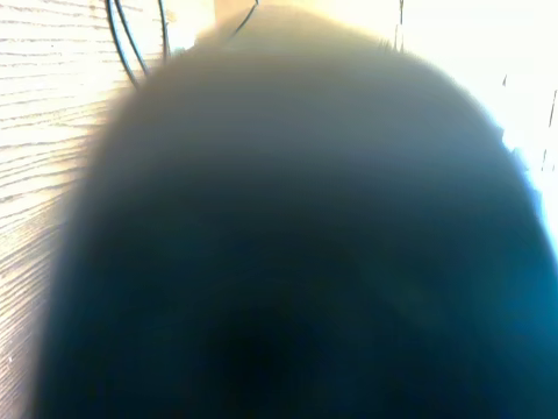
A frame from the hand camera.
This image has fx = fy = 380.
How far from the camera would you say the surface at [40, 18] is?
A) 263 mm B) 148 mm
A)
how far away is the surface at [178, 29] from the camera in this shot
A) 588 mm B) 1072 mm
A)
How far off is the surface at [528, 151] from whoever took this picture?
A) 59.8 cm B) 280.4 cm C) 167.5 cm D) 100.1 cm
D)
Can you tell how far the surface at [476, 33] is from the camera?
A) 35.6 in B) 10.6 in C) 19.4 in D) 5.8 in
A)
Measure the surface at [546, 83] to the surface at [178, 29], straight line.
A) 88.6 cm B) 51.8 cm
A)
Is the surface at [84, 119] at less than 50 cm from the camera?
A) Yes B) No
A)
